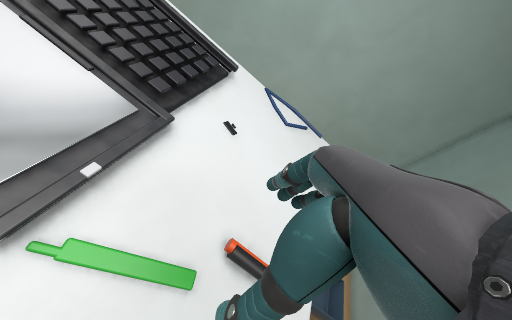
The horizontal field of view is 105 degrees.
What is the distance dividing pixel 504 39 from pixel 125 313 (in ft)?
7.006

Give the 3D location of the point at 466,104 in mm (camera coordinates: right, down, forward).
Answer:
(1537, -405, 1452)

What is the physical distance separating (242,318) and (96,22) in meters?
0.636

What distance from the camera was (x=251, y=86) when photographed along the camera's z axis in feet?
2.415

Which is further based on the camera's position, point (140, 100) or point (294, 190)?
point (140, 100)

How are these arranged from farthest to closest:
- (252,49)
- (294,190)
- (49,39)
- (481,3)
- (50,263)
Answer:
(252,49), (481,3), (49,39), (50,263), (294,190)

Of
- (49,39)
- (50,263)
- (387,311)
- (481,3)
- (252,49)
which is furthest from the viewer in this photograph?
(252,49)

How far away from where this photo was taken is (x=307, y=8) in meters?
1.439

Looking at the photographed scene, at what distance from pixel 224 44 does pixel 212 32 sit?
0.140 m

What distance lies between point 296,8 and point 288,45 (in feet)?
0.797

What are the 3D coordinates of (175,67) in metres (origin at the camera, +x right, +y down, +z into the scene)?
(-0.211, -0.243, 0.522)

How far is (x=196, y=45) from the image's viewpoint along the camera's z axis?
1.948 ft

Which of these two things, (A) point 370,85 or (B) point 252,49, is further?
(B) point 252,49

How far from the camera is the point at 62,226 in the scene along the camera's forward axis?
0.264 m

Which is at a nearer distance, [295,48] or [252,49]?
[295,48]

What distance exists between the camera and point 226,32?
1726 mm

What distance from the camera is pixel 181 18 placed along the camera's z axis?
62.0cm

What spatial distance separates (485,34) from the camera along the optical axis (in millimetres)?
1219

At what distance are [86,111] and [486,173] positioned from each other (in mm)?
2030

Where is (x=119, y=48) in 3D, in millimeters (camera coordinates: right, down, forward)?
(-289, -236, 422)

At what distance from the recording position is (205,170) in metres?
0.434

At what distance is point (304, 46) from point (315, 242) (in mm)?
1815

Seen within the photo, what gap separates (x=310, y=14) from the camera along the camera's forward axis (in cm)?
145.4
